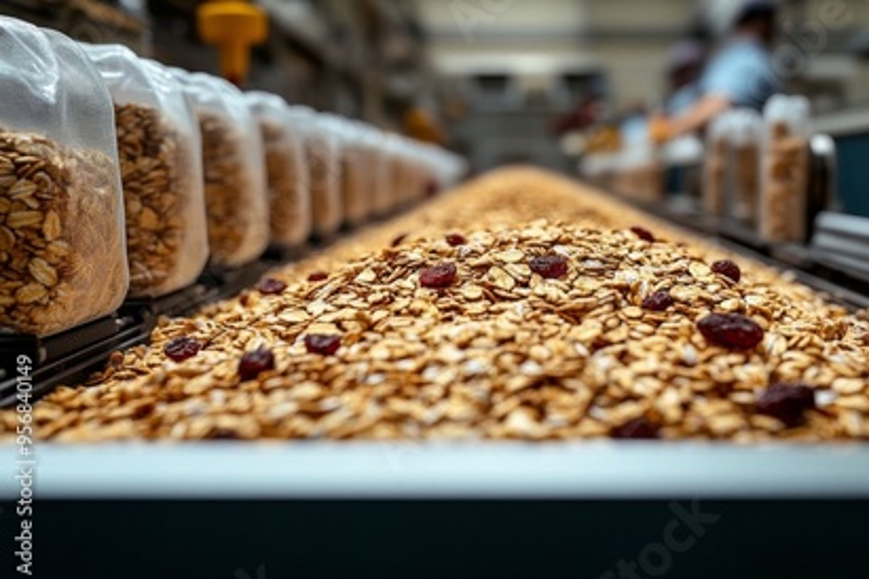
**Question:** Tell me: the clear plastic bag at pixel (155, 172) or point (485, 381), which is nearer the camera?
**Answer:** Point (485, 381).

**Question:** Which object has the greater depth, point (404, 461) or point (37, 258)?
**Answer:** Point (37, 258).

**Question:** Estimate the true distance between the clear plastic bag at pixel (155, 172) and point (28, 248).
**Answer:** Around 5.0 inches.

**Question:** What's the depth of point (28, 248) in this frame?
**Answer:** Around 27.8 inches.

